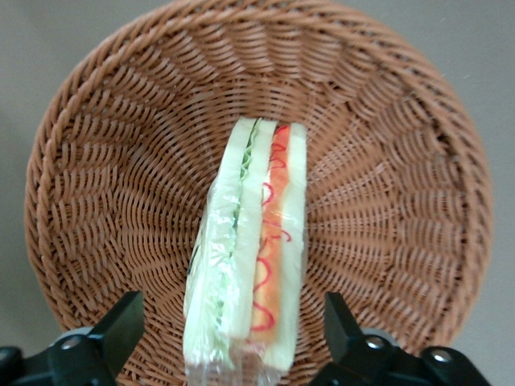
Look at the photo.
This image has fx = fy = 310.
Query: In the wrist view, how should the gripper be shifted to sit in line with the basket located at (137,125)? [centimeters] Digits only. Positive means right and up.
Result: [-7.5, +9.3]
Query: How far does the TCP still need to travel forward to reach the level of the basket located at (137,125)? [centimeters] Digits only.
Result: 7.5
